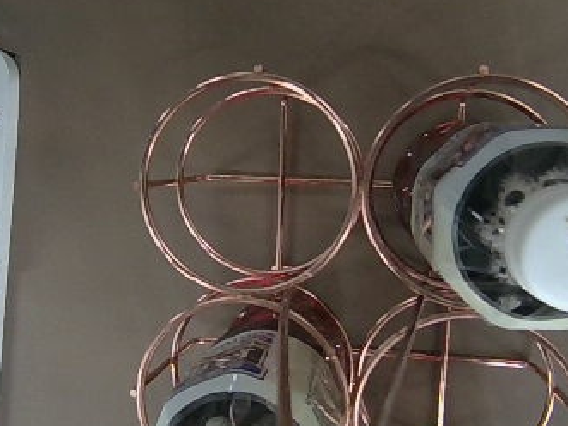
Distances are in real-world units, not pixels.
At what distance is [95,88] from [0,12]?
7.1cm

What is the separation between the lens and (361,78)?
0.419m

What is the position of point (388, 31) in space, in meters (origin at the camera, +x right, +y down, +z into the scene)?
(0.053, -0.091, 0.416)

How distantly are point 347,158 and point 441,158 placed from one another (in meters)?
0.094

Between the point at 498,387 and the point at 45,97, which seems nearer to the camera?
the point at 498,387

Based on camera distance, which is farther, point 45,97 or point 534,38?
point 45,97

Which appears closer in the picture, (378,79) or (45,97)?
(378,79)

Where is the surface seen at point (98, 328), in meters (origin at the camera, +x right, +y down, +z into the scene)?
(-0.105, 0.066, 0.444)

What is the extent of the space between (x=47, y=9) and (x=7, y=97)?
54mm

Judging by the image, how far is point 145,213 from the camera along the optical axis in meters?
0.430

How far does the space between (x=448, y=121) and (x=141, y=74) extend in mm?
165

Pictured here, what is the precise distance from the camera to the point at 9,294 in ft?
1.482

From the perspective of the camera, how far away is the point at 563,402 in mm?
409

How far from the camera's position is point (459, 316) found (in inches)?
16.08

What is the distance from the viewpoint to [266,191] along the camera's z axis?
428 mm

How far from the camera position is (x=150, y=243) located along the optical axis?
438 mm

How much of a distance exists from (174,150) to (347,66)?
0.102 meters

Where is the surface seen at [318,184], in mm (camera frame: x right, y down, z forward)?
(18, -15, 424)

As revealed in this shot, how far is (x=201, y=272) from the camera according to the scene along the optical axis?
43.4cm

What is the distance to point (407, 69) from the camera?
0.415 metres
